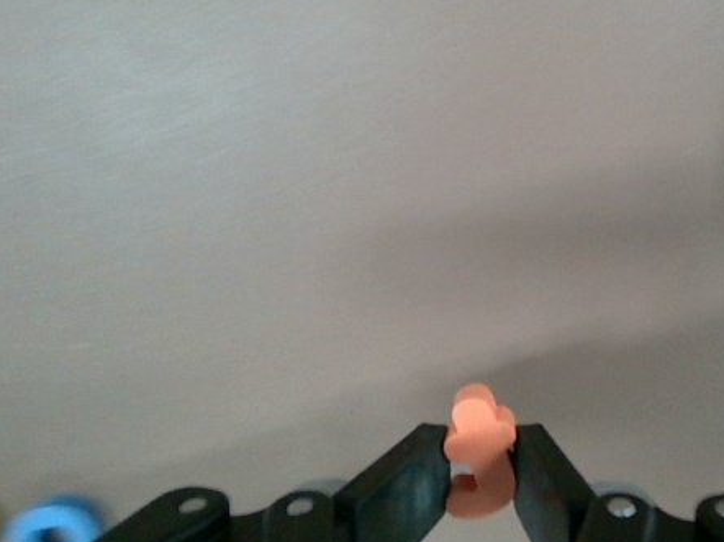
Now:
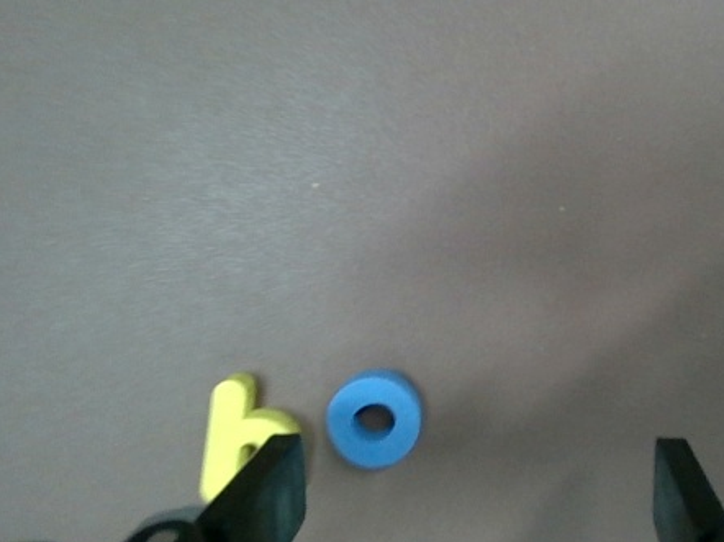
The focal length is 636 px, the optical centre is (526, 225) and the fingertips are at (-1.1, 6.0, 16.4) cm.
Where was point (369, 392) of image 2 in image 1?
[52, 517]
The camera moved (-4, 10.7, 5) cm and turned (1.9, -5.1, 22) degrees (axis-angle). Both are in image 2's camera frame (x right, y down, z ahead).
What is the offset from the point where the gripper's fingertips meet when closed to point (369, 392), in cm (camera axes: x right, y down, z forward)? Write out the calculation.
Match in image 1: (52, 517)
Lens distortion: small
Corrected for the turn = (52, 517) rotated by (-1.9, 5.1, -22) degrees = (265, 669)
Shift in y = 669 - 392 = 277 px
Pixels from centre = 669 - 225 = 444 px
Depth = (focal length * move down - pixels from centre * move ahead) / shift = (636 * 10.7 - 444 * 5) / 277 = (6805.2 - 2220) / 277 = 4585.2 / 277 = 16.6 cm
Right of the camera = (x - centre x) * depth / focal length = (369 - 526) * 16.6 / 636 = -4.1 cm
Down from the camera = (y - centre y) * depth / focal length = (392 - 225) * 16.6 / 636 = 4.4 cm
Offset = (right, down, depth) - fingertips = (-4.1, 4.4, 16.6) - (-1.1, 6.0, 16.4) = (-3.0, -1.6, 0.2) cm
If I closed now, would that point be between the fingertips? maybe
